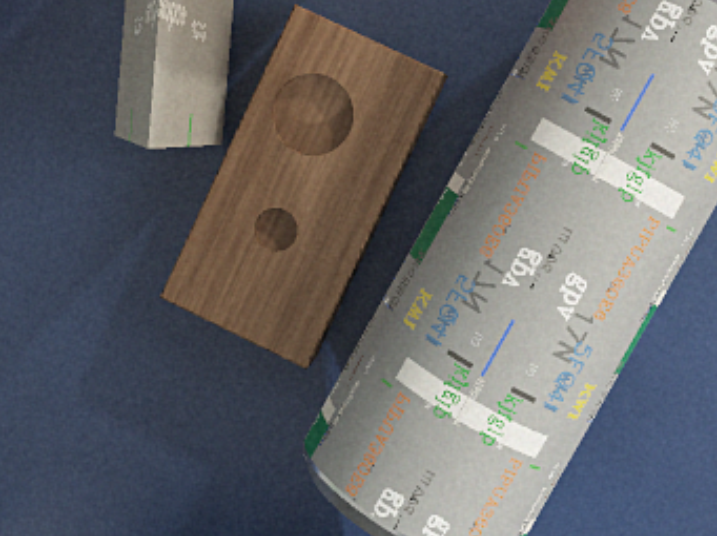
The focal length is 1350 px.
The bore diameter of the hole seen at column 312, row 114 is 19 millimetres.
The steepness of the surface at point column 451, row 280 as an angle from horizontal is 37 deg.
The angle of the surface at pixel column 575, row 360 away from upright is 57 deg.
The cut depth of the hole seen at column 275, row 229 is 4 millimetres.
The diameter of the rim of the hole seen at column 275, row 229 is 10 millimetres.
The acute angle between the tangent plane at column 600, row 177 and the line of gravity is 90 deg.
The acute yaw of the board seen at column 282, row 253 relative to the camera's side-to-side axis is 65 deg.
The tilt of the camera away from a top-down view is 8 deg.
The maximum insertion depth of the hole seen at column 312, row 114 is 4 millimetres.
